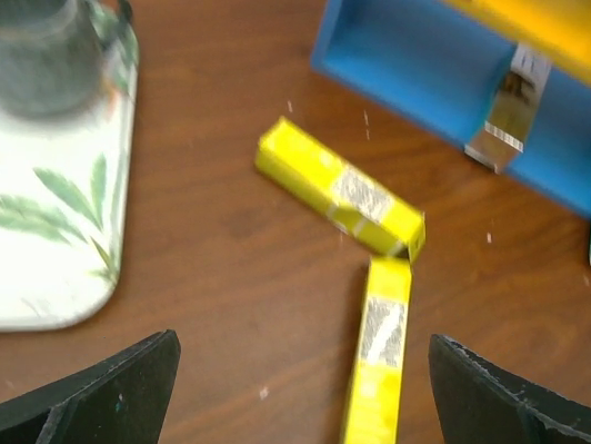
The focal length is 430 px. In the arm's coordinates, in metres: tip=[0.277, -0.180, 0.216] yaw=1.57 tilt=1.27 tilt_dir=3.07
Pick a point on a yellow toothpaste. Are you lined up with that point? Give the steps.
Yellow toothpaste: at (292, 158)
Going straight down, the gripper lands at: (248, 407)
Error right in the image ≈ 0.020 m
Error up in the image ≈ 0.206 m
Image right, in the arm's axes = (cos(yaw), sin(yaw)) = (cos(1.57), sin(1.57)) = (0.001, 1.000)
Image up, in the arm's axes = (-sin(yaw), cos(yaw)) = (-1.000, 0.001)
Move = error right × image right + error up × image up = 0.020 × (0.001, 1.000) + 0.206 × (-1.000, 0.001) = (-0.206, 0.020) m
New position = tip + move = (0.277, -0.180) + (-0.206, 0.020) = (0.071, -0.160) m
Length of the move = √((-0.206)² + 0.020²) = 0.207 m
Lined up (within 0.02 m)? 0.207 ≥ 0.02, so no
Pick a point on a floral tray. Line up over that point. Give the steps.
Floral tray: at (46, 183)
Going straight down, the gripper lands at: (248, 407)
Error right in the image ≈ -0.174 m
Error up in the image ≈ 0.164 m
Image right, in the arm's axes = (cos(yaw), sin(yaw)) = (cos(1.57), sin(1.57)) = (0.001, 1.000)
Image up, in the arm's axes = (-sin(yaw), cos(yaw)) = (-1.000, 0.001)
Move = error right × image right + error up × image up = -0.174 × (0.001, 1.000) + 0.164 × (-1.000, 0.001) = (-0.164, -0.174) m
New position = tip + move = (0.277, -0.180) + (-0.164, -0.174) = (0.113, -0.354) m
Length of the move = √((-0.164)² + (-0.174)²) = 0.239 m
Lined up already (within 0.02 m)? 0.239 ≥ 0.02, so no
